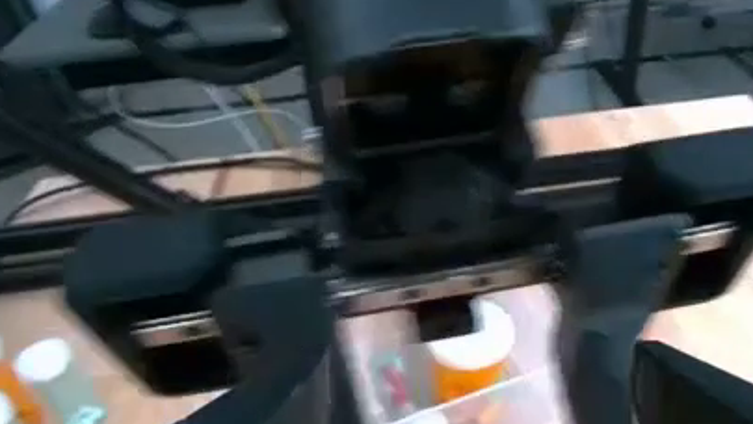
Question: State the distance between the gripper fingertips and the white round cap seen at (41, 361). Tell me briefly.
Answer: roughly 32.6cm

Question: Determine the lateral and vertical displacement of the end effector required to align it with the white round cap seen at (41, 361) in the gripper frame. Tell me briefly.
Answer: It's 23.2cm left and 11.5cm down.

